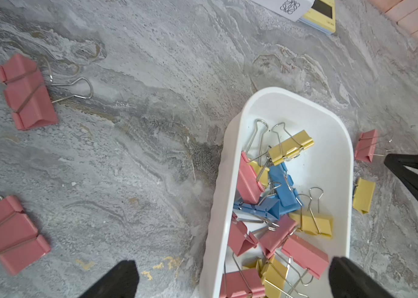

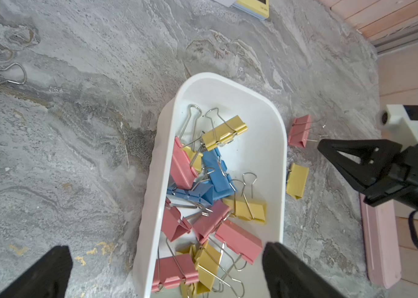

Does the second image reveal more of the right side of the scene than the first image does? yes
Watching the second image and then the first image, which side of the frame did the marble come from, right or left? left
